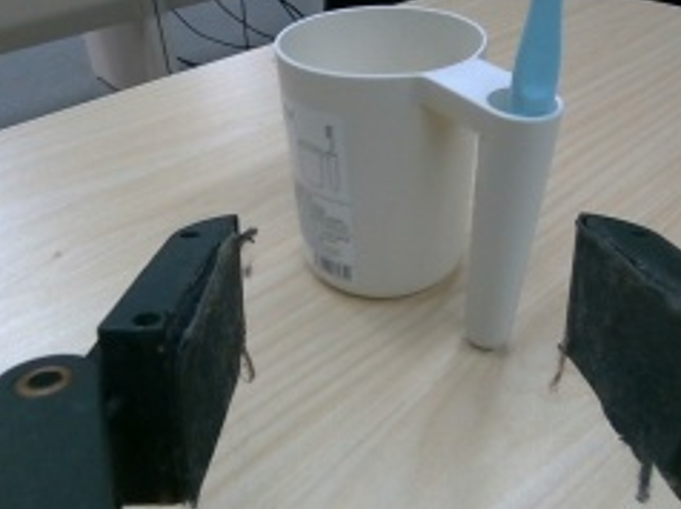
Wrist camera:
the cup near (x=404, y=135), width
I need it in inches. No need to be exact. 4 in
